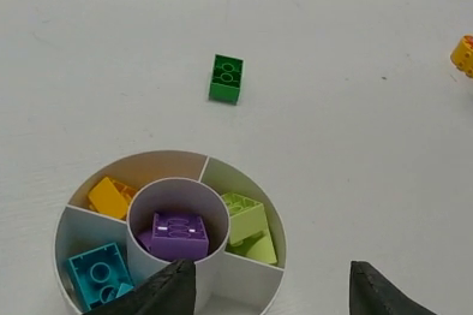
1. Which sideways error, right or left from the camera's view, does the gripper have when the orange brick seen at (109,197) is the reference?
Right
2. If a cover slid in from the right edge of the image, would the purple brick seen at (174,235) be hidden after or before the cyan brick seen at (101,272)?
Before
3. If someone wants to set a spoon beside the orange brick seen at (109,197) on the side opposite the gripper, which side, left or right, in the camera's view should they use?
Left
